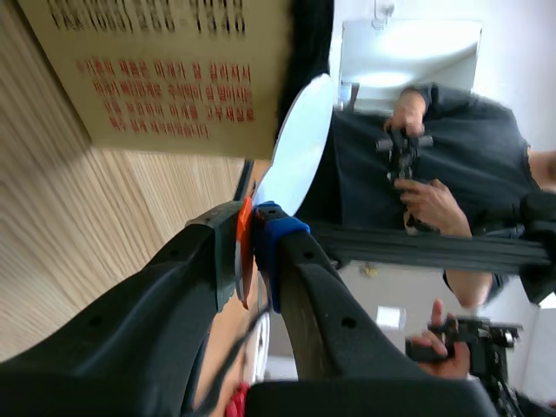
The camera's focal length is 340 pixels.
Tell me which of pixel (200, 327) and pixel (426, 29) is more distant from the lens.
Pixel (426, 29).
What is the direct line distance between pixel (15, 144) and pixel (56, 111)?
2.6 centimeters.
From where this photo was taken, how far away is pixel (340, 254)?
81.7 centimeters.
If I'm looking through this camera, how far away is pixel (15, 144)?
12.9 centimeters.
